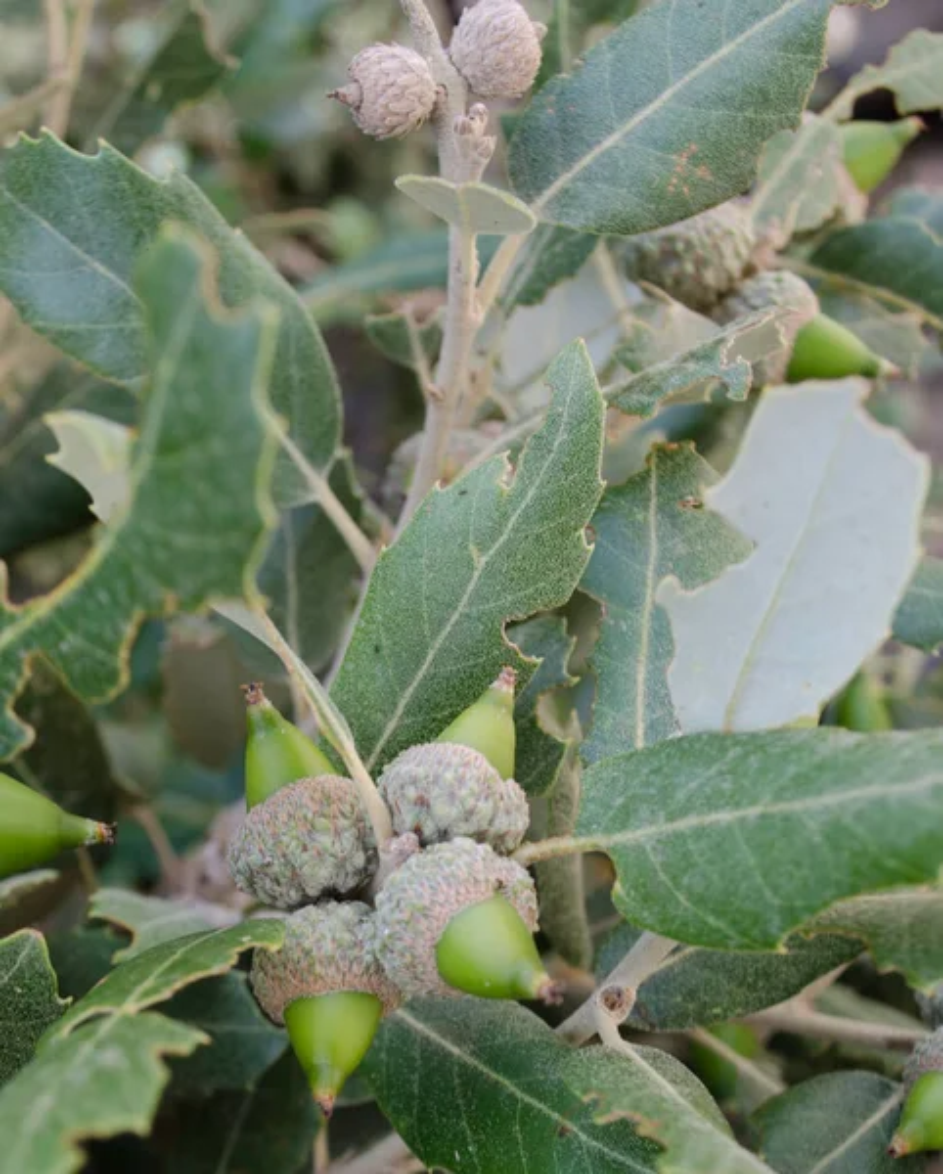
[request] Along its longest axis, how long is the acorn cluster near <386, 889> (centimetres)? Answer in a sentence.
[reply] The real-world length of the acorn cluster near <386, 889> comes to approximately 5.3 centimetres.
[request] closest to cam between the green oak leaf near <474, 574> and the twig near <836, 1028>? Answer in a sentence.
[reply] When the green oak leaf near <474, 574> and the twig near <836, 1028> are compared by distance to the camera, the closer is the green oak leaf.
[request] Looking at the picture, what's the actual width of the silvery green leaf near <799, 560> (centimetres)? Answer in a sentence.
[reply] The breadth of the silvery green leaf near <799, 560> is about 2.3 centimetres.
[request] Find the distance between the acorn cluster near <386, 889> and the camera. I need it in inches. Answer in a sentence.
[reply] Along the camera's viewing axis, the acorn cluster near <386, 889> is 8.6 inches out.
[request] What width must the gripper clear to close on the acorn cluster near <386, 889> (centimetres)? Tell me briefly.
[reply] The acorn cluster near <386, 889> is roughly 3.5 centimetres across.
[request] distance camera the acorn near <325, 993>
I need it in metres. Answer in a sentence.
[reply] The distance from the camera to the acorn near <325, 993> is 0.218 metres.
